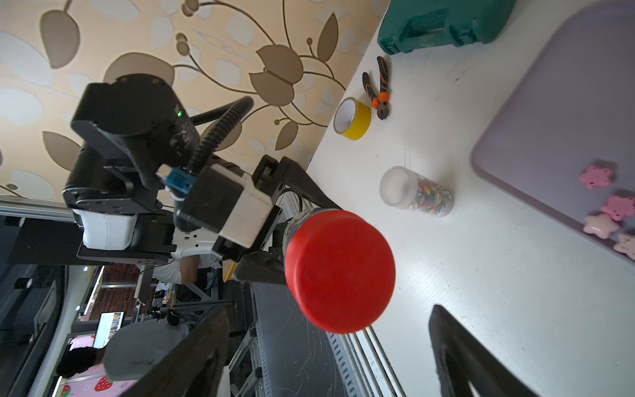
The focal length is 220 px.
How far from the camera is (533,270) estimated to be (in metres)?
0.270

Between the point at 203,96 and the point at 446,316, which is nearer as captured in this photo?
the point at 446,316

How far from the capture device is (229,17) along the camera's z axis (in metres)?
0.534

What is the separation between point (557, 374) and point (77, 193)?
1.812ft

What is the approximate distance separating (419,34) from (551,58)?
239mm

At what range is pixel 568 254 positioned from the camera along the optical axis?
0.819 feet

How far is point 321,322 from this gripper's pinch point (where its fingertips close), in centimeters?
2.6

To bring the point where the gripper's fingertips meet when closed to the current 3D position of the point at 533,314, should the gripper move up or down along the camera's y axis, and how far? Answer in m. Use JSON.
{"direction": "down", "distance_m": 0.083}

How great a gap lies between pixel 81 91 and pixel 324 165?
0.608 metres

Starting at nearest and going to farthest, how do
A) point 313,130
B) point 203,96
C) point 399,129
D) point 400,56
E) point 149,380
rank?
point 149,380 < point 399,129 < point 400,56 < point 203,96 < point 313,130

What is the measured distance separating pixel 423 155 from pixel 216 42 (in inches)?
21.71

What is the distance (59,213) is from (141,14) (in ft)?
1.836

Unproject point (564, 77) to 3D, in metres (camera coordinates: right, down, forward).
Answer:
(0.301, -0.136, 0.277)

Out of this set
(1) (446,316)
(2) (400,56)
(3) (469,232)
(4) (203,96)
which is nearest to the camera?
(1) (446,316)

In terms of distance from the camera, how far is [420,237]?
393mm

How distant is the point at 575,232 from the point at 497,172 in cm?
10.3

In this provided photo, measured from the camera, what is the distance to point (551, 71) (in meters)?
0.287

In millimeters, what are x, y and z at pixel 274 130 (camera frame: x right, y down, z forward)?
(-157, -195, 728)

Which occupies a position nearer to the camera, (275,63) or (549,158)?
(549,158)

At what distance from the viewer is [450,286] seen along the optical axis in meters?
0.342

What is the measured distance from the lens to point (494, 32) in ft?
1.127

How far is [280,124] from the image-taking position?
72.2cm

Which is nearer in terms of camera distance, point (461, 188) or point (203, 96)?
point (461, 188)

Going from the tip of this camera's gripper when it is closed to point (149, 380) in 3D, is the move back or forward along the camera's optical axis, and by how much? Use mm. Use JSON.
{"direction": "back", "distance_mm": 35}

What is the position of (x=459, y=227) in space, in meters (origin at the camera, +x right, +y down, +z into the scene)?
(0.212, 0.048, 0.345)

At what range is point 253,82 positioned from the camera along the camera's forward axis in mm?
628

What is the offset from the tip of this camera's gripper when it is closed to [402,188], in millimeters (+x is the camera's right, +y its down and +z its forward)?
(106, -58, 205)
